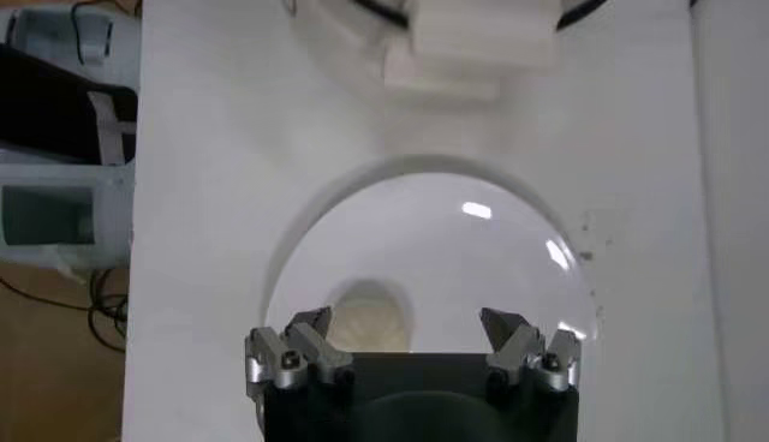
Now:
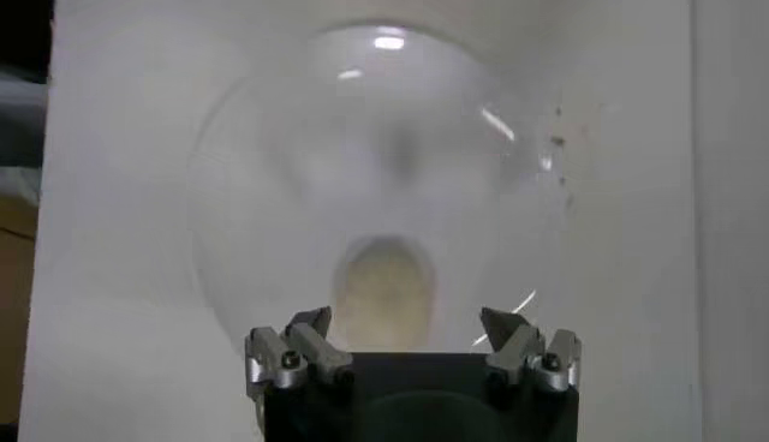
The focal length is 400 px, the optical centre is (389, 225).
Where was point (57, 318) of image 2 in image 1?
out of view
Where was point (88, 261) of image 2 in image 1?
[170, 398]
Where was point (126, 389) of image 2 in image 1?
out of view
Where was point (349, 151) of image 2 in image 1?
[401, 283]
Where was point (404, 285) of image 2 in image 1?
hidden
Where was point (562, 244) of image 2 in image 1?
[594, 351]
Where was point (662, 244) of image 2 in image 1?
[684, 342]
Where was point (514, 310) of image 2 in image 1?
hidden
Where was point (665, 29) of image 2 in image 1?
[676, 142]
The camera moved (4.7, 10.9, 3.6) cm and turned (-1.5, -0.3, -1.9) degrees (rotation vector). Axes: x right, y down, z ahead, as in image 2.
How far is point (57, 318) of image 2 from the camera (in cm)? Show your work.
In image 1: out of view, so can't triangulate
Estimated depth ~ 31.5 cm
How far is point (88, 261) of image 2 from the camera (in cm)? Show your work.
In image 1: (170, 398)
Lens distortion: small
Without the rotation = (170, 398) rotated by (1.5, 0.3, 1.9) degrees = (170, 378)
Parallax in y = 378 - 261 = 117 px
Pixels from centre = 378 - 225 = 153 px
Depth = (focal length * move down - pixels from centre * move ahead) / parallax = (400 * 10.9 - 153 * 3.6) / 117 = (4360 - 550.8) / 117 = 3809.2 / 117 = 32.6 cm
